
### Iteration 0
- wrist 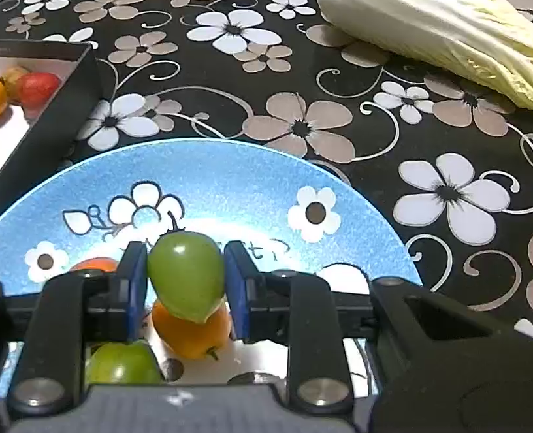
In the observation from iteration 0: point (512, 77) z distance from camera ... 0.301 meters
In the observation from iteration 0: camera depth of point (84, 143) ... 0.292 meters

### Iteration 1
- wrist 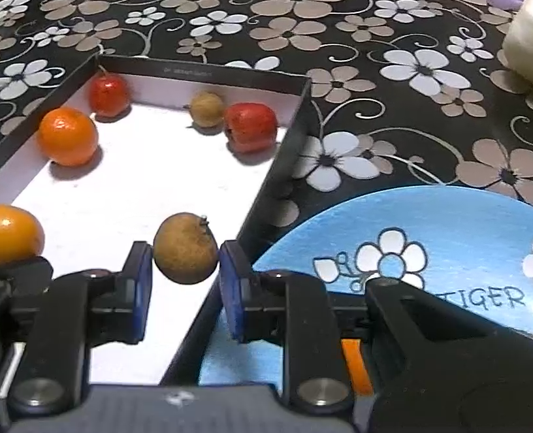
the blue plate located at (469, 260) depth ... 0.241 meters
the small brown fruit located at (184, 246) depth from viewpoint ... 0.140 meters
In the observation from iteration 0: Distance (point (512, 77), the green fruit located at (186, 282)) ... 0.279 meters
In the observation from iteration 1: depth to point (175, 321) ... 0.237 meters
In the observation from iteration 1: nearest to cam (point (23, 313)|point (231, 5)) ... point (23, 313)
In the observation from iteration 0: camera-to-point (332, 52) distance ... 0.361 meters
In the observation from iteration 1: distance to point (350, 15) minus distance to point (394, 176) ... 0.151 meters
